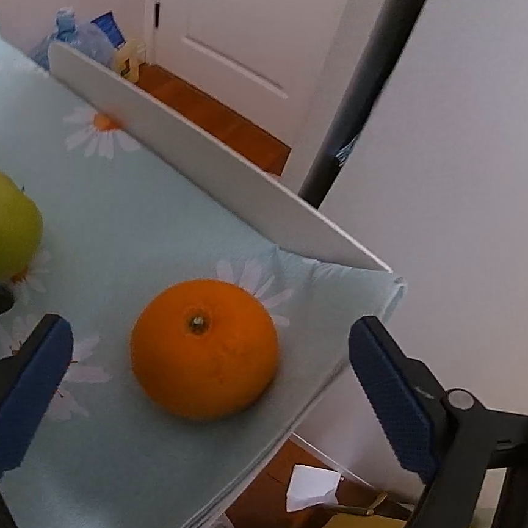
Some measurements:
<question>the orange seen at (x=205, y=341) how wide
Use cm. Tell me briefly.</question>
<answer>The orange seen at (x=205, y=341) measures 5.5 cm across.</answer>
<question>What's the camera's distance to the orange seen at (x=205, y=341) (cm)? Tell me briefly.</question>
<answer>The range from the camera to the orange seen at (x=205, y=341) is 12.3 cm.</answer>
